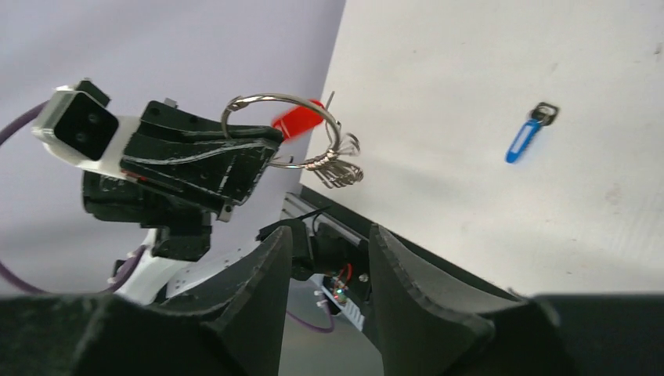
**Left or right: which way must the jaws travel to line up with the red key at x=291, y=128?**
Left.

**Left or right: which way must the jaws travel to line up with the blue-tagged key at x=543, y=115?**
Right.

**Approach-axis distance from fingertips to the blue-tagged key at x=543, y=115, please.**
Approximately 18.8 cm.

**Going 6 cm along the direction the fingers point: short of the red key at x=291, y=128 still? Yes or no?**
Yes.

